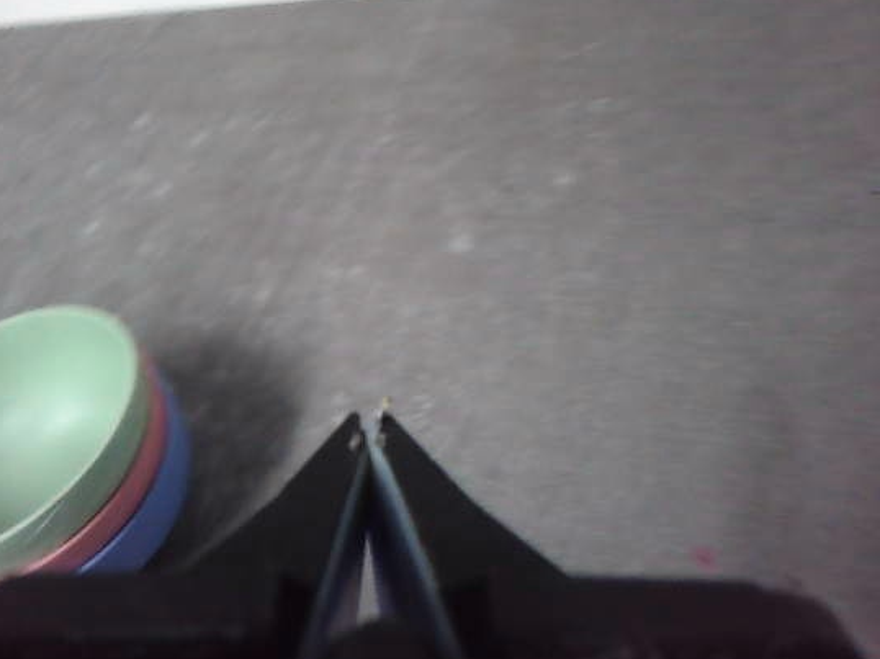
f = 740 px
In gripper-forward terms, how far away is the green bowl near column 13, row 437 from the tips? In cm, please. Roughly is fine.
Close to 26cm.
Is the green bowl right of the gripper or left of it?
Going by the photo, left.
Does pointing the jaws straight at the green bowl require an upward or a downward shift in the gripper camera image?
Down, in the image.
